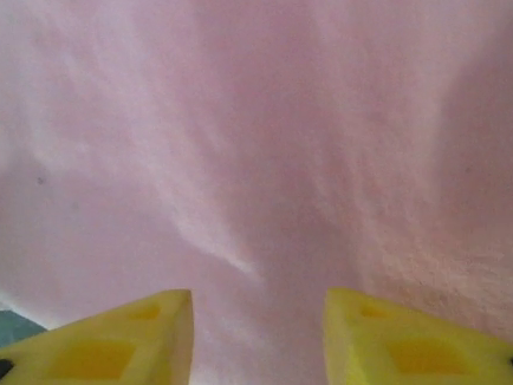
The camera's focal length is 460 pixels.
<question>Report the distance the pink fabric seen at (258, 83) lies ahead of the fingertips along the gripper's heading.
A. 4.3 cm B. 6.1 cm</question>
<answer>A</answer>
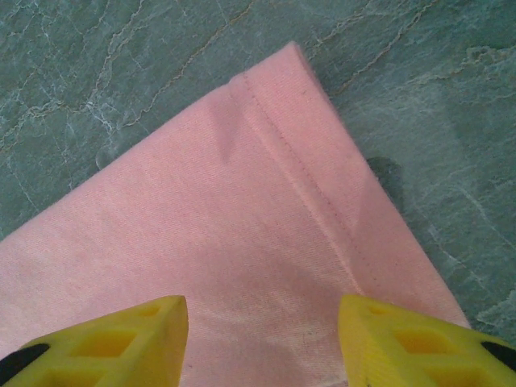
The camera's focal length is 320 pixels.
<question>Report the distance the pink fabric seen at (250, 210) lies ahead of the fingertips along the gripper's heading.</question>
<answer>2.3 cm</answer>
